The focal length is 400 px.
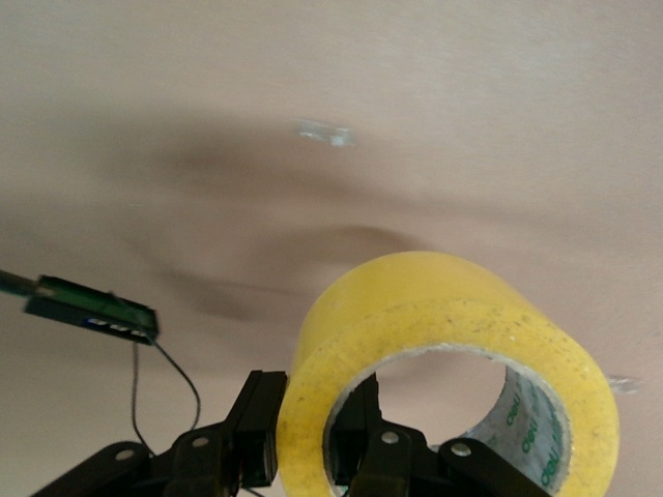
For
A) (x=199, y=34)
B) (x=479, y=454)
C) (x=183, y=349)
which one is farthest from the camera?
(x=183, y=349)

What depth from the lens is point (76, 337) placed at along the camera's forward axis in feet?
0.817

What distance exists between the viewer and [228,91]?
197 mm

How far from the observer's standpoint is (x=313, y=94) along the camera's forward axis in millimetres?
198

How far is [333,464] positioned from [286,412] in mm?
21

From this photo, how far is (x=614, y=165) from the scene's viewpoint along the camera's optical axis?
0.210m

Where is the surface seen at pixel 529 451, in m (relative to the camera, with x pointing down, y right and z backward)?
(0.068, 0.067, -0.136)

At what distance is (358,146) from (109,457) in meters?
0.166

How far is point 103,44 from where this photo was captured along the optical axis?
0.622 feet

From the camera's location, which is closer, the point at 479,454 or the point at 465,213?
the point at 479,454

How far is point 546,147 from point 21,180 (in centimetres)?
27.9

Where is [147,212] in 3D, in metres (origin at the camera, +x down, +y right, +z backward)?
(-0.022, -0.103, -0.220)

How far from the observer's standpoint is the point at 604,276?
234 mm

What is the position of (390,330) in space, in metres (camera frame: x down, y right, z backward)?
(0.021, 0.015, -0.109)

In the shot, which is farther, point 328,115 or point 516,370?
point 328,115

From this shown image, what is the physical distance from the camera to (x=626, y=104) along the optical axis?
0.655 feet

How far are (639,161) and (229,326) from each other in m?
0.247

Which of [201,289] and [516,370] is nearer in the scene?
[516,370]

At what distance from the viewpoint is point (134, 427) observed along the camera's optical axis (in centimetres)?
27.5

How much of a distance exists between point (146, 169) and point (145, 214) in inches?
1.00

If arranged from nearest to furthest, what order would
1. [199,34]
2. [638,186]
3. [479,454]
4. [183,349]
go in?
[479,454], [199,34], [638,186], [183,349]

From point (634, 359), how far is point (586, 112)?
0.537 feet

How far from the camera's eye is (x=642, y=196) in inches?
8.52
